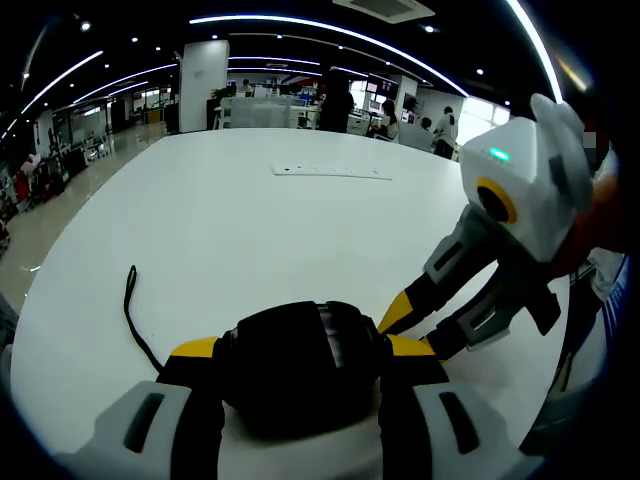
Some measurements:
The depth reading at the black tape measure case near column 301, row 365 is 6.9 cm.
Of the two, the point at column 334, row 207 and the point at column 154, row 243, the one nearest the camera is the point at column 154, row 243.
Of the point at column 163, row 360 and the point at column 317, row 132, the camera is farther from the point at column 317, row 132.
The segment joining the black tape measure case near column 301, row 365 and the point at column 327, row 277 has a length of 14.5 cm.
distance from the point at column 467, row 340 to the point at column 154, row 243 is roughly 31.6 cm
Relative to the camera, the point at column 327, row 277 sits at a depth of 21.2 cm.
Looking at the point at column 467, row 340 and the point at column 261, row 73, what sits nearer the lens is the point at column 467, row 340.
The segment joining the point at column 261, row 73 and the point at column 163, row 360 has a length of 698.9 cm.
